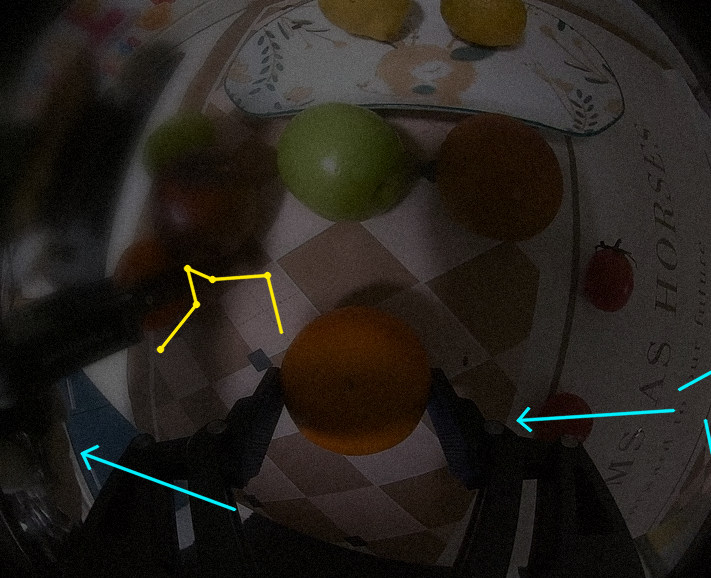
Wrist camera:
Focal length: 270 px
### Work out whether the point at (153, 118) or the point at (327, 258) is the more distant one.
the point at (153, 118)

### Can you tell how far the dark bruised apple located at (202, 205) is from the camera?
10.6 cm

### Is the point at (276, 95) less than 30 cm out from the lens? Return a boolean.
true

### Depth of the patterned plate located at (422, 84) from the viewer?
11.8 cm

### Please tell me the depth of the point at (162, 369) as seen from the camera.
18.2 cm

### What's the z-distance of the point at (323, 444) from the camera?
9.8 cm

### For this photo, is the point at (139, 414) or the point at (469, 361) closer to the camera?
the point at (469, 361)

